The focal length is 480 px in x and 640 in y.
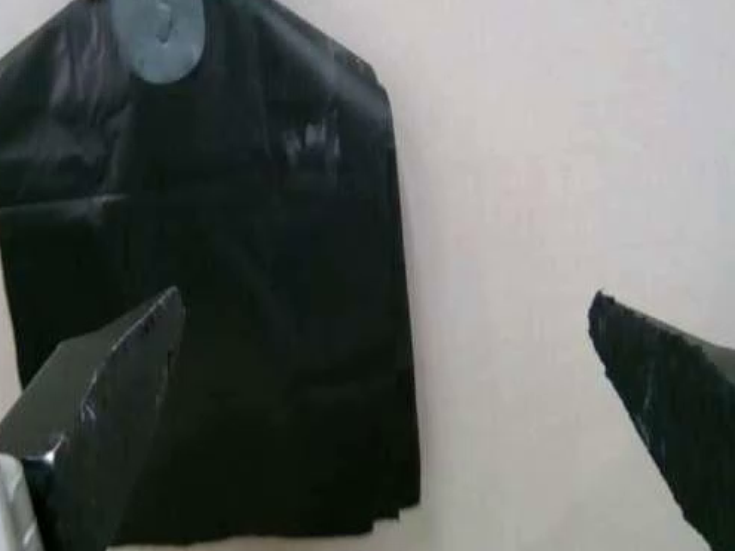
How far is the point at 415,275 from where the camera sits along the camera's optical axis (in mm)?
419

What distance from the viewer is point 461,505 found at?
1.527 feet

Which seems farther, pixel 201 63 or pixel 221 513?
pixel 221 513

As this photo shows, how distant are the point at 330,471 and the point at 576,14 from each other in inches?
12.86

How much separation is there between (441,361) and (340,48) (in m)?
0.215

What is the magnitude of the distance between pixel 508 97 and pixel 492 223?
74 mm

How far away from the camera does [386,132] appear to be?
0.355 meters

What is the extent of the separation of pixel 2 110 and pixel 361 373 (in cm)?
31.3

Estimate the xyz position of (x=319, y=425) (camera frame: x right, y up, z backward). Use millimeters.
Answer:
(-40, -93, -394)

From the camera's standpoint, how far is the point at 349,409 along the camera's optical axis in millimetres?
394

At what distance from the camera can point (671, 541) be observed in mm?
460

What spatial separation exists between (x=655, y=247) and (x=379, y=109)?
23.7 centimetres

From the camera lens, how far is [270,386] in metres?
0.385

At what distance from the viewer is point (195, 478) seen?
408 millimetres

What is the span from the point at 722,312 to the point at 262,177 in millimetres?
376

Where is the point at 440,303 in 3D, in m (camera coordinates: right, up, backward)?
(0.062, -0.018, -0.423)

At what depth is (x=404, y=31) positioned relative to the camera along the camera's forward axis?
1.239 feet

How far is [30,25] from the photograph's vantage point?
1.286 feet

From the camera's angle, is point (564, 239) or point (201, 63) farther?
point (564, 239)

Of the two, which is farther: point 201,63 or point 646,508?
point 646,508

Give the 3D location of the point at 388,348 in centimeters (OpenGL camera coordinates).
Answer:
(1.6, -4.3, -38.5)
